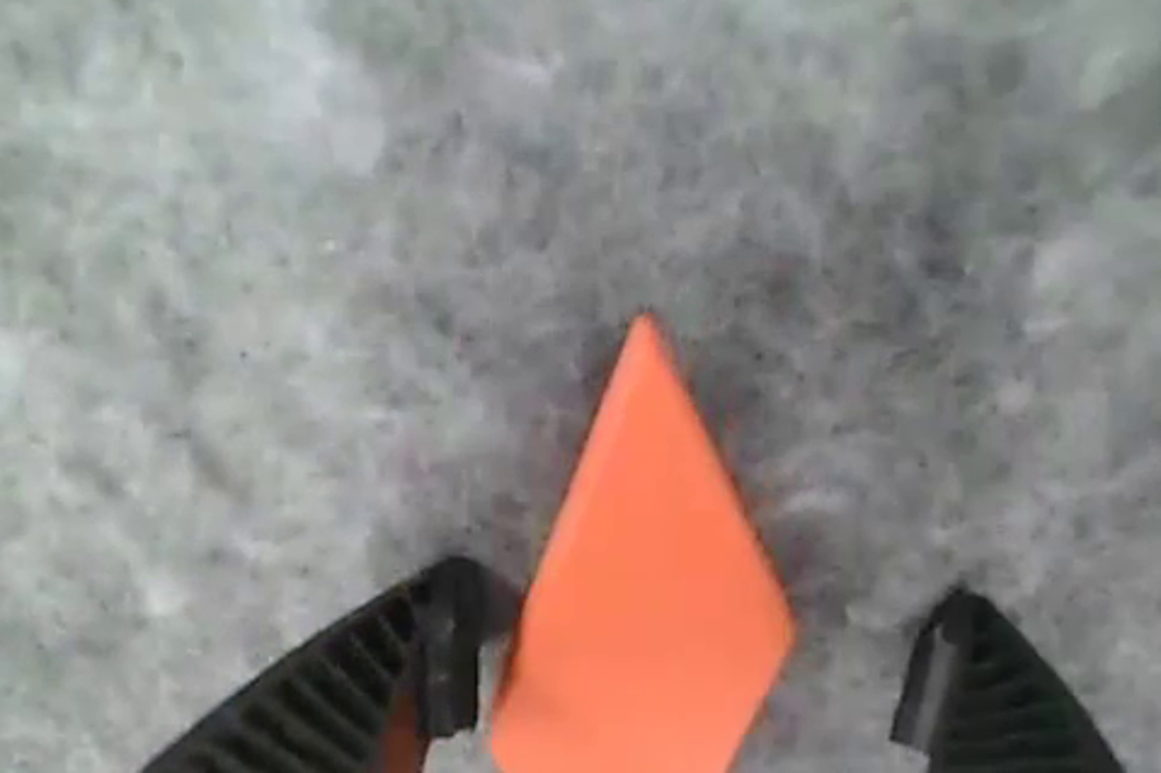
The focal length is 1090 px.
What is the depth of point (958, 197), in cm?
9.6
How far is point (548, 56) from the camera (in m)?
0.093
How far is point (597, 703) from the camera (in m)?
0.110
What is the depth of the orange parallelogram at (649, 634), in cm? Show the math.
Physical size ≈ 2.6 cm
Endpoints: (529, 589), (773, 682)
Size in pixels = sqrt((773 - 529)^2 + (682 - 589)^2) = 261 px
Depth = focal length * physical size / size in pixels = 1090 * 2.6 / 261 = 10.9 cm
